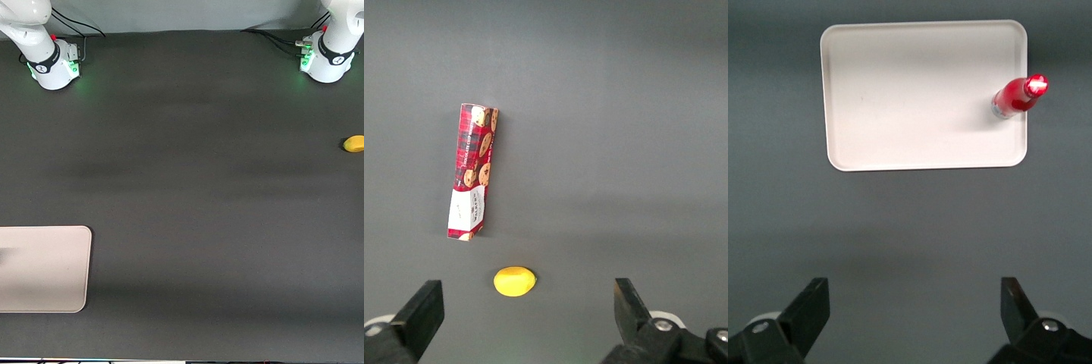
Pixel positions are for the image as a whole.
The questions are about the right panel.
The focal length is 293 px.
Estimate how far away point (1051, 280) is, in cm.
59.6
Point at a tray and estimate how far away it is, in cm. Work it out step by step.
Location: (911, 98)
Edges: (931, 22), (935, 169)
Apparent size = sqrt((935 - 931)^2 + (169 - 22)^2) = 147 px
Physical size: about 27.1 cm
Depth = focal length * physical size / apparent size = 293 * 27.1 / 147 = 54.0 cm
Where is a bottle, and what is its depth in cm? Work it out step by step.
Location: (1018, 95)
Edges: (1010, 81), (1029, 108)
Apparent size = sqrt((1029 - 1010)^2 + (108 - 81)^2) = 33 px
Physical size: about 4.9 cm
Depth = focal length * physical size / apparent size = 293 * 4.9 / 33 = 43.5 cm
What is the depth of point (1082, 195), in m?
0.58
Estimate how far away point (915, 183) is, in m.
0.57
